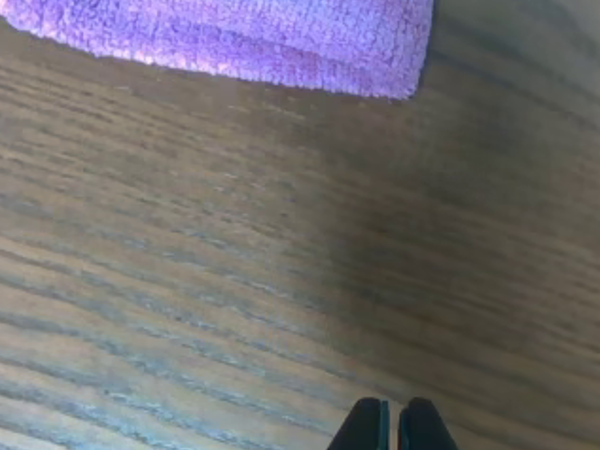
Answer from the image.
Operator: How far back from the lens is point (443, 12)? (Unit: millimeters)
Robot: I'd estimate 250 mm.
Operator: What depth would a depth sensor at the camera report for point (523, 447)? (Unit: millimeters)
Robot: Depth: 214 mm.
Operator: Point (582, 203) — depth? (Unit: millimeters)
Robot: Point (582, 203) sits about 233 mm away.
Operator: How far does the camera sit from point (269, 284)? (Unit: millimeters)
Robot: 226 mm or so.
Operator: How far is point (582, 203) to point (523, 447)? (Unit: millimeters)
Robot: Around 97 mm.
